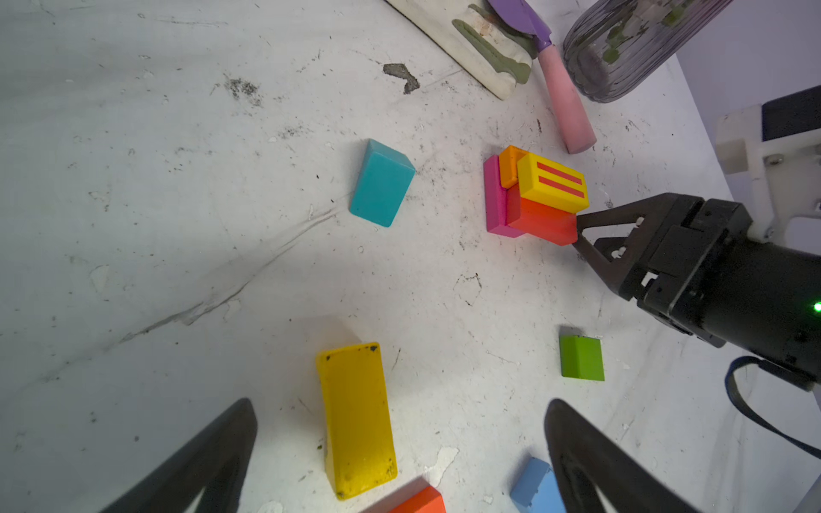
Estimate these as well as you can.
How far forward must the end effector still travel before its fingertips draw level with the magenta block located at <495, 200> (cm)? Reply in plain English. The gripper's remaining advance to be level with the magenta block located at <495, 200> is 16.0 centimetres.
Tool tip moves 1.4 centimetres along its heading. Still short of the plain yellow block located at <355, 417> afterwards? yes
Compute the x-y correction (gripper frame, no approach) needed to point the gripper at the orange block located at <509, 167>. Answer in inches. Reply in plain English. In the end effector's frame, pointing the fingers straight at the orange block located at <509, 167> calls for a shift of 3.3 inches to the right and 1.7 inches up.
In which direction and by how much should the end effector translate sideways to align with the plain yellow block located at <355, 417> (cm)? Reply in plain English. The sideways correction needed to align the end effector with the plain yellow block located at <355, 417> is 2.1 centimetres to the left.
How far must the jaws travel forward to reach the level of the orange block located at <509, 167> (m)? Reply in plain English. Moving straight along its axis, the tool tip reaches the level of the orange block located at <509, 167> after 0.163 metres.
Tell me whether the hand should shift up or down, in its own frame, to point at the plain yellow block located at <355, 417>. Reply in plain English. To aim directly at the plain yellow block located at <355, 417>, the end effector must shift, in its own frame, down.
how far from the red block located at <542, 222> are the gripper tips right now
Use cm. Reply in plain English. From the end effector fingertips to the red block located at <542, 222> it is 17.9 centimetres.
